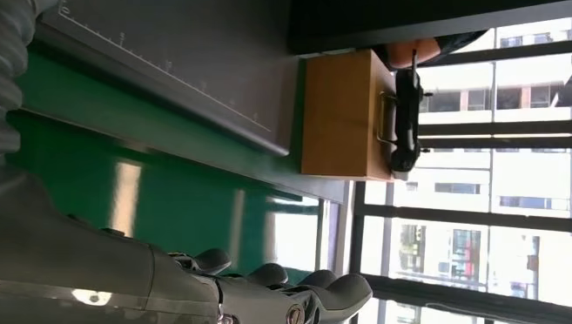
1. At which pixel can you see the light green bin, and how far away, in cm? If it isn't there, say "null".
null
2. Give a pixel on the brown box, and its distance along the optical axis in cm. If it isn't there, say "null".
column 343, row 112, 65.6cm
